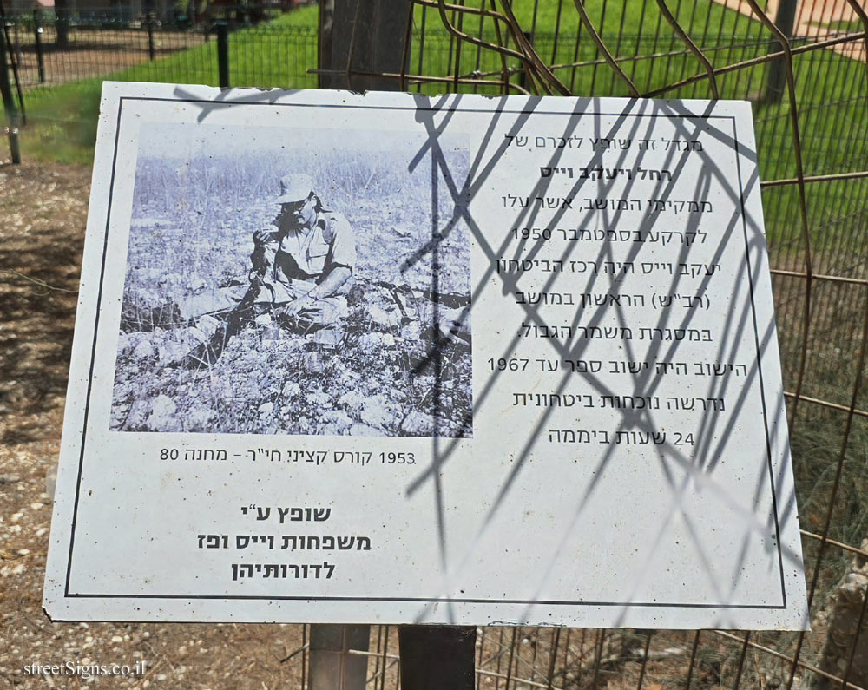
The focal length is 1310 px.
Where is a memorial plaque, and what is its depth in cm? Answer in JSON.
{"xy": [424, 364], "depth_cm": 93.1}
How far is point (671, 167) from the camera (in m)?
1.00
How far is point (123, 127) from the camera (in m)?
0.98
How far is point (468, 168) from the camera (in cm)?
98.5
